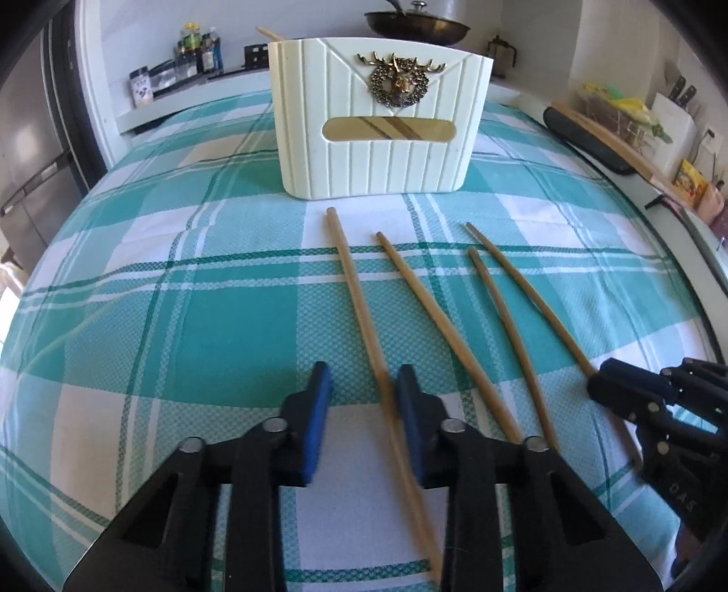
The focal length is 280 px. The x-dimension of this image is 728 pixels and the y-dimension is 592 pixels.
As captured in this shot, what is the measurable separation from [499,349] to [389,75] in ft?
0.58

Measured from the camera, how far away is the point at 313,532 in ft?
0.28

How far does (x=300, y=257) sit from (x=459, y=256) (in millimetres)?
103

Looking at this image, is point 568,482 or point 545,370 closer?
point 568,482

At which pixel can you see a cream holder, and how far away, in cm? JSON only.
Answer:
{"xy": [380, 121], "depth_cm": 16.3}

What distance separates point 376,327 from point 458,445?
8.1 centimetres

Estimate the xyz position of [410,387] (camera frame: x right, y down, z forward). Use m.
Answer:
(0.019, 0.033, 0.104)

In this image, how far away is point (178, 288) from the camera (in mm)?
153

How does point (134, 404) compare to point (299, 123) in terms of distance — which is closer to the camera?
point (134, 404)

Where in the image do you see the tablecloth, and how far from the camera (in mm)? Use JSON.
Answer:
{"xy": [182, 283], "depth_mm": 156}

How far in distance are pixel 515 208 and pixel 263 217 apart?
0.714 feet

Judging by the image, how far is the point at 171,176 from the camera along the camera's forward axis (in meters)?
0.25

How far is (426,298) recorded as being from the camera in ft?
0.49

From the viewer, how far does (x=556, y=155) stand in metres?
0.34

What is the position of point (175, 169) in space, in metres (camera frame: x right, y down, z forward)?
(-0.224, -0.160, 0.257)

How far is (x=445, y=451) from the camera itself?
72 millimetres

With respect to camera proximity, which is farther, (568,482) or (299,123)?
(299,123)

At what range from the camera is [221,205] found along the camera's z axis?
20.5cm

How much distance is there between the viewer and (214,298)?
5.90 inches
